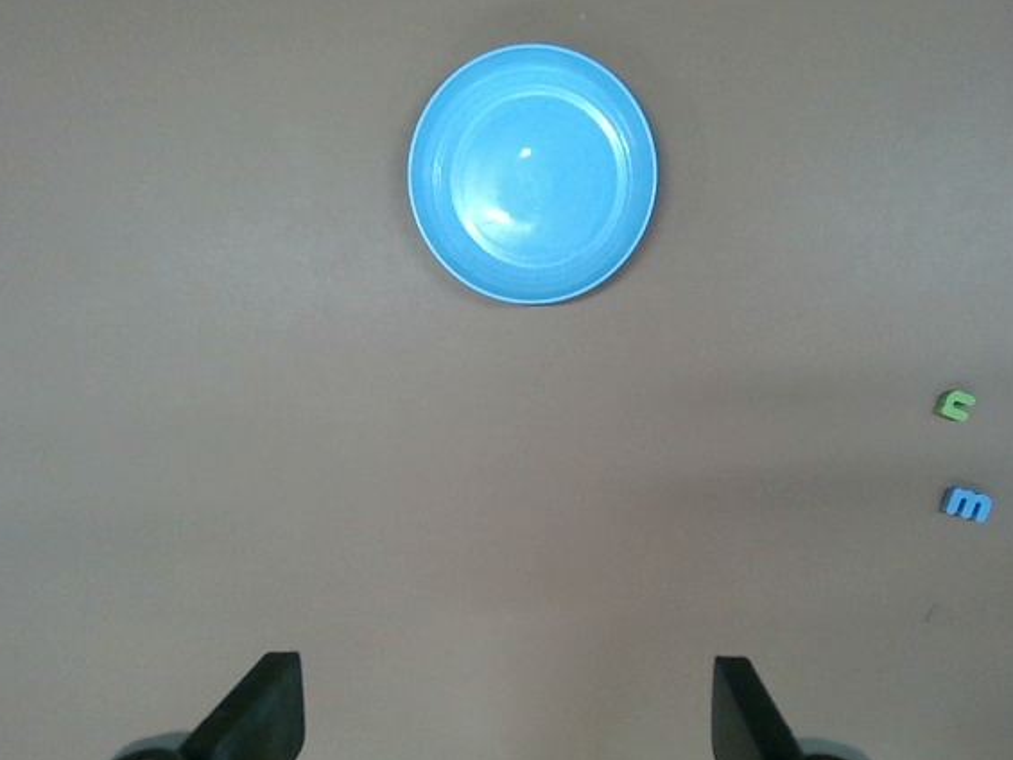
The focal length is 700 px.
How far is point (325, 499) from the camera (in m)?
0.63
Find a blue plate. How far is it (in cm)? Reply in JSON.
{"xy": [531, 174], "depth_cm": 57.1}
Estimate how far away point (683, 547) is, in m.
0.63
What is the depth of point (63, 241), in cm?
59.4
